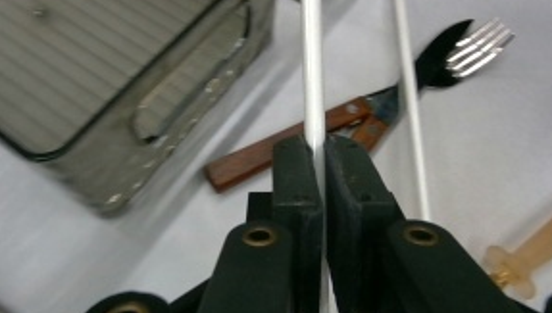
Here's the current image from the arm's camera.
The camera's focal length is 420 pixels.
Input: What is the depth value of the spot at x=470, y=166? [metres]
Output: Roughly 0.234 meters from the viewpoint.
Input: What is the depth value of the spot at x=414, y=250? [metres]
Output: Roughly 0.067 meters from the viewpoint.
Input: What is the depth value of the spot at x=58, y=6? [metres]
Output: Roughly 0.264 meters from the viewpoint.
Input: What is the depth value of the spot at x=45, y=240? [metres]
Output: Roughly 0.205 meters from the viewpoint.
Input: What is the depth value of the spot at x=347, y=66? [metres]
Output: Roughly 0.258 meters from the viewpoint.
